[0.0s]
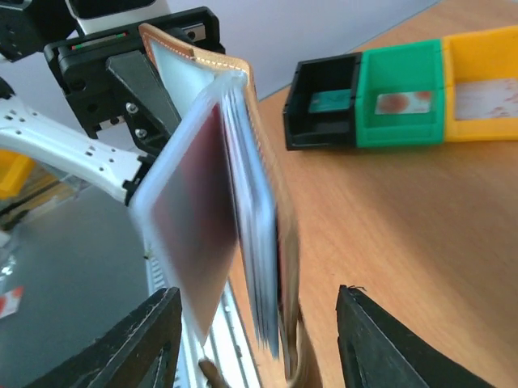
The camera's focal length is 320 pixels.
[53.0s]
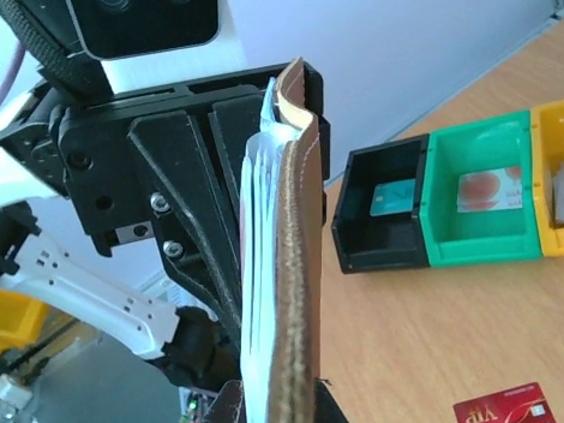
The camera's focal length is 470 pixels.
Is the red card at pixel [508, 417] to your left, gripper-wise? No.
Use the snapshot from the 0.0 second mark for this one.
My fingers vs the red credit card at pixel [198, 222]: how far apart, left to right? Left by 20 millimeters.
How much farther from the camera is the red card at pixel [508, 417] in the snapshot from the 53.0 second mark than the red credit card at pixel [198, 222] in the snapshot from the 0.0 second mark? 351 millimeters.
